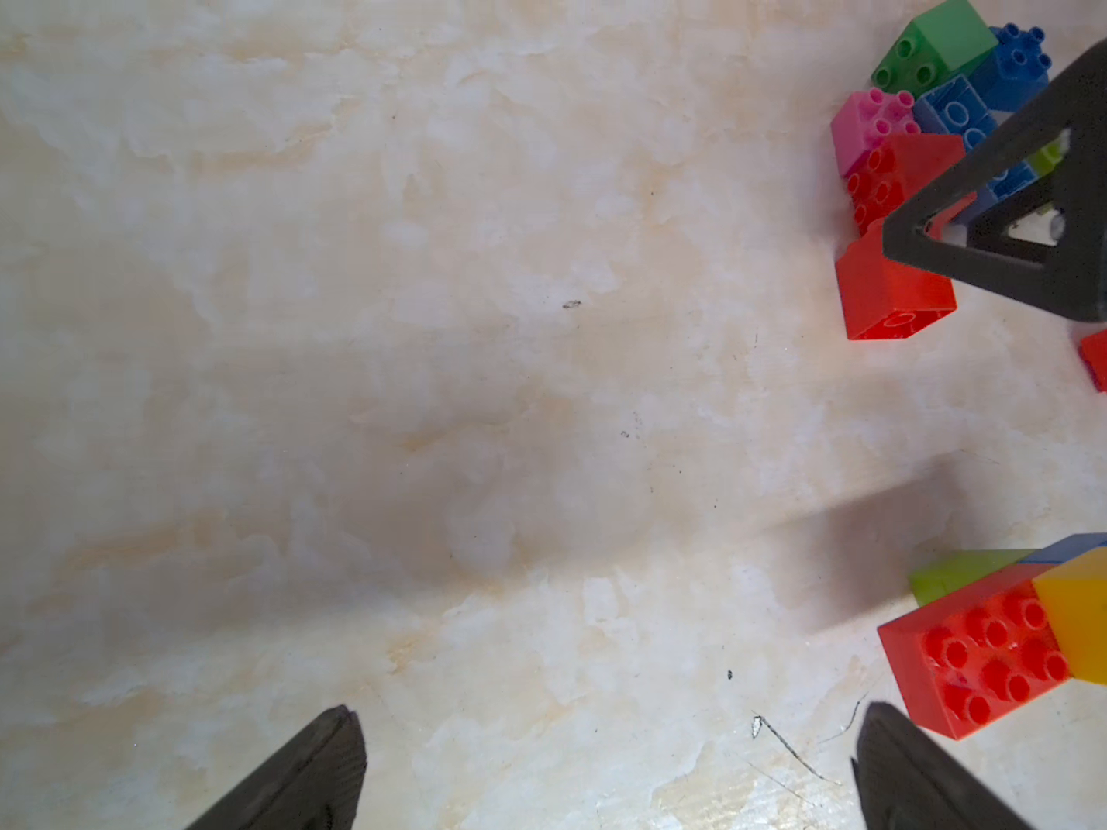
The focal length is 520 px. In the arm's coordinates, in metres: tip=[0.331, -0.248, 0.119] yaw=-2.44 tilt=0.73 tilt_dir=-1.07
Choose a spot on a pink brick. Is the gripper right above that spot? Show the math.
Pink brick: at (877, 114)
Where the gripper would land: (552, 658)
Offset right in the image ~ 0.153 m
Offset up in the image ~ 0.234 m
Image right, in the arm's axes = (cos(yaw), sin(yaw)) = (cos(-2.44), sin(-2.44)) = (-0.764, -0.645)
Image up, in the arm's axes = (-sin(yaw), cos(yaw)) = (0.645, -0.764)
Move = offset right * image right + offset up * image up = 0.153 * (-0.764, -0.645) + 0.234 * (0.645, -0.764) = (0.034, -0.277) m
New position = tip + move = (0.331, -0.248) + (0.034, -0.277) = (0.365, -0.525) m
Length of the move = sqrt(0.034**2 + (-0.277)**2) = 0.279 m
Lined up (within 0.02 m)? 0.279 >= 0.02, so no
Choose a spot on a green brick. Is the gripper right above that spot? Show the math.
Green brick: at (944, 43)
Where the gripper would land: (552, 658)
Offset right in the image ~ 0.185 m
Offset up in the image ~ 0.265 m
Image right, in the arm's axes = (cos(yaw), sin(yaw)) = (cos(-2.44), sin(-2.44)) = (-0.764, -0.645)
Image up, in the arm's axes = (-sin(yaw), cos(yaw)) = (0.645, -0.764)
Move = offset right * image right + offset up * image up = 0.185 * (-0.764, -0.645) + 0.265 * (0.645, -0.764) = (0.030, -0.322) m
New position = tip + move = (0.331, -0.248) + (0.030, -0.322) = (0.361, -0.570) m
Length of the move = sqrt(0.030**2 + (-0.322)**2) = 0.323 m
Lined up (within 0.02 m)? 0.323 >= 0.02, so no
